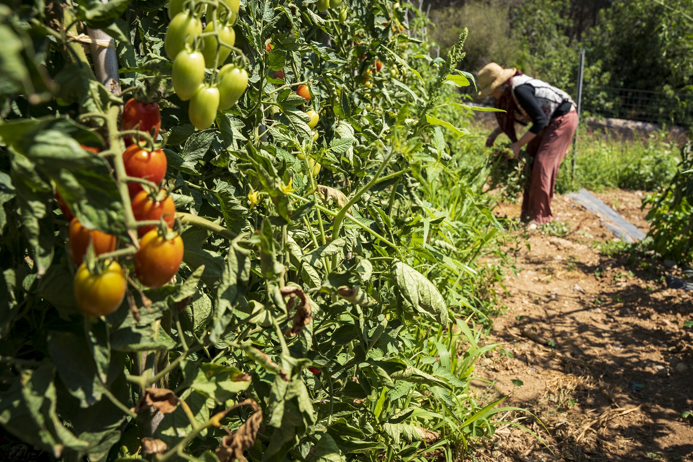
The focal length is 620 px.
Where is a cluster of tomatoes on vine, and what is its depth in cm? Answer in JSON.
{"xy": [145, 208], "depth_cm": 64.2}
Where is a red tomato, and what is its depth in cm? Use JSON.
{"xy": [158, 259], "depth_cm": 63.7}
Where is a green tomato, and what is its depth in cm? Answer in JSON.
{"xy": [187, 74], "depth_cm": 64.7}
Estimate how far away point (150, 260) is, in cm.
63.7
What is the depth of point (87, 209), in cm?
59.7
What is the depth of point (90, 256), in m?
0.608
